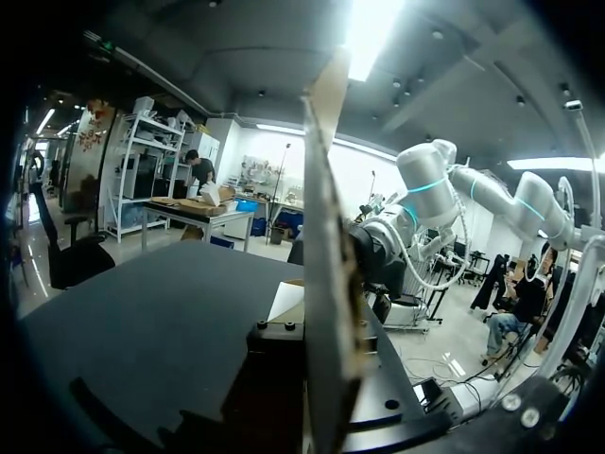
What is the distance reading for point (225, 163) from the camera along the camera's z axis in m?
4.095

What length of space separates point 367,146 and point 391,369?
5.061 meters

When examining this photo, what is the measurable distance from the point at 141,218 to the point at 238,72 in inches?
123.50

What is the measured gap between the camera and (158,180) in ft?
7.756

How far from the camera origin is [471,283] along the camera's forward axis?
3.726 m

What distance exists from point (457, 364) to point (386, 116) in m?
4.372

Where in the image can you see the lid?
(327, 284)

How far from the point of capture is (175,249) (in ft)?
1.873

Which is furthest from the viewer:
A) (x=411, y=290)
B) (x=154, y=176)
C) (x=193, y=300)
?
(x=154, y=176)

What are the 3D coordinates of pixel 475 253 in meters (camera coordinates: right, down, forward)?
(4.138, 0.501, 3.752)

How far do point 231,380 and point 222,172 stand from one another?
461.5 cm

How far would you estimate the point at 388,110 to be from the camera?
3.328 m

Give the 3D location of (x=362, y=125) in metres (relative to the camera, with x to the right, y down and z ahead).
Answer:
(1.261, -2.679, 4.261)

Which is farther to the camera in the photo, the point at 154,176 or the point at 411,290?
the point at 154,176

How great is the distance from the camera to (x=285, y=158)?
4579 millimetres

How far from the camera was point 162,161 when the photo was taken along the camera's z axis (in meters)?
2.533

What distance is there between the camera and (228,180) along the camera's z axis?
14.321ft
